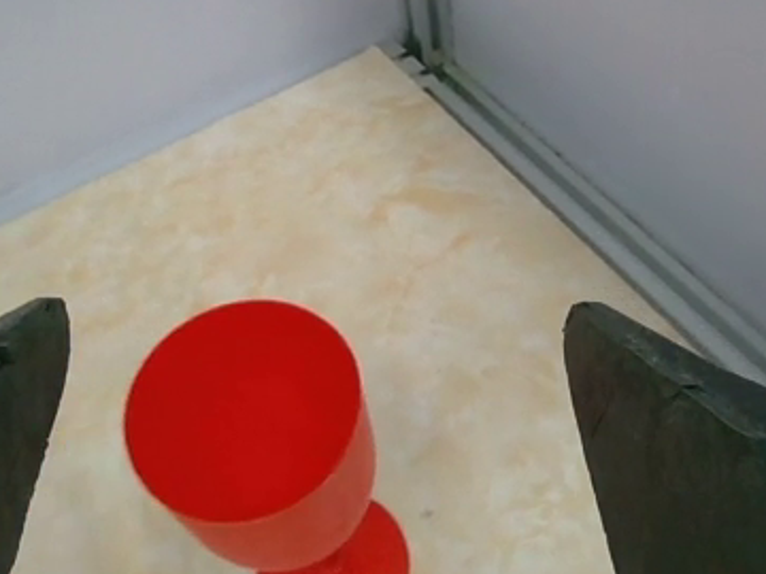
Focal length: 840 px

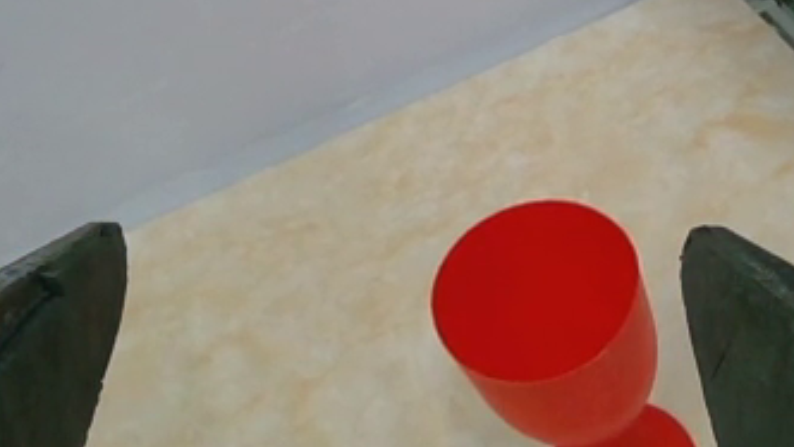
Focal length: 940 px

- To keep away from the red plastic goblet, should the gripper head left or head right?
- left
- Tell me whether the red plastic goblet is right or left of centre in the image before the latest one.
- left
